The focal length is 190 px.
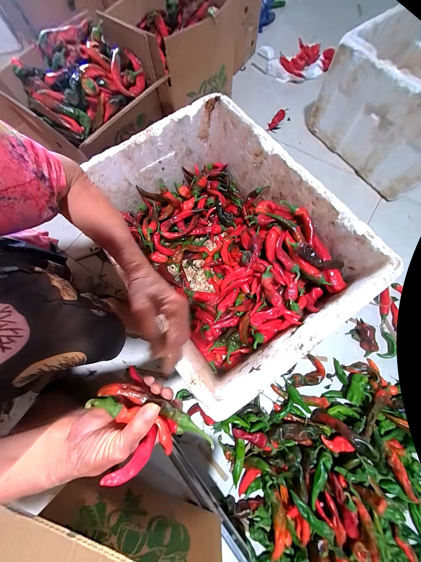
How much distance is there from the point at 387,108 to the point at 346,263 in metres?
0.562

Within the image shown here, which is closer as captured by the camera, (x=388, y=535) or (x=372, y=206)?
(x=388, y=535)

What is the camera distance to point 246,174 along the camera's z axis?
57.0cm

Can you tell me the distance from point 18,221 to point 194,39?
805mm

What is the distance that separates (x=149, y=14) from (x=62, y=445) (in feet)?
3.104

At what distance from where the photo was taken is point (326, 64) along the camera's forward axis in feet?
2.853

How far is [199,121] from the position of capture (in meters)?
0.496

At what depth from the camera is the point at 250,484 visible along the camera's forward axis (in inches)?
18.46

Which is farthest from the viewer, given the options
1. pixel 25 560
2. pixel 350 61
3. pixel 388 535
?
pixel 350 61

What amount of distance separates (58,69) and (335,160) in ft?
2.861

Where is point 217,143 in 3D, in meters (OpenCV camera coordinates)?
(0.021, -0.406, 0.572)

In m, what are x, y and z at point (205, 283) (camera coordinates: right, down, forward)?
(-0.016, 0.007, 0.584)

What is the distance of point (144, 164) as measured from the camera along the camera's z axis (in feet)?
1.638

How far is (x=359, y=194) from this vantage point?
709mm

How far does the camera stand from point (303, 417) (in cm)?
50.0

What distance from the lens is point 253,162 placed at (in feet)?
1.671

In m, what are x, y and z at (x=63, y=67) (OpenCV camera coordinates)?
(-0.335, -0.486, 0.443)

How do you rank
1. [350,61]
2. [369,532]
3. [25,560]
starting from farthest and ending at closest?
[350,61], [369,532], [25,560]

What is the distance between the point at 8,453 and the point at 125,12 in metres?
1.015

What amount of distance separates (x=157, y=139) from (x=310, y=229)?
42.5 centimetres

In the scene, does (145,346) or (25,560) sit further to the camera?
(145,346)

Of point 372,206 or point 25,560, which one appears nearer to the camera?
point 25,560

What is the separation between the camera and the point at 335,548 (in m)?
0.396
